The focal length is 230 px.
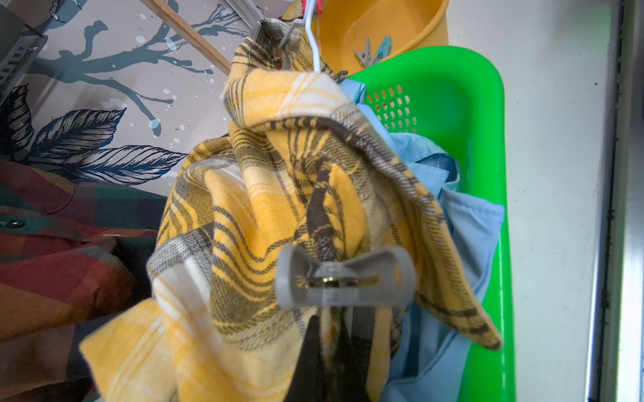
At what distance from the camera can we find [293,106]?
10.1 cm

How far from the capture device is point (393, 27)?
0.357 m

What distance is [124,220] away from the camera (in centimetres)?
33.5

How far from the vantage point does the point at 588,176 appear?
0.551ft

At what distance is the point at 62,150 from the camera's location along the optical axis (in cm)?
46.7

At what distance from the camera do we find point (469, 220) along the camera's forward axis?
103 mm

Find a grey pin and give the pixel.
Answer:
(344, 278)

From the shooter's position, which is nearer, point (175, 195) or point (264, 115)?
point (264, 115)

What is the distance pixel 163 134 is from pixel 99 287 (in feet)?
1.656

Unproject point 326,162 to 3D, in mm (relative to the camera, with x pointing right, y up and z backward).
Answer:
(3, 13, -96)

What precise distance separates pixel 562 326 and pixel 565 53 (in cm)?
22.0

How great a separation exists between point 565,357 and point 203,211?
25.6 cm

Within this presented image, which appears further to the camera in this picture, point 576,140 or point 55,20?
point 55,20

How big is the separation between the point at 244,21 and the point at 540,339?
89.8 cm

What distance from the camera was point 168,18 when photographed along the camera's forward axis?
0.344 metres

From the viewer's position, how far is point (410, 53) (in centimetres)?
18.7

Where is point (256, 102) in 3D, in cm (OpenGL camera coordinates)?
(-3.1, 4.3, -11.1)

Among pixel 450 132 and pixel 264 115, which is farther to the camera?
pixel 450 132
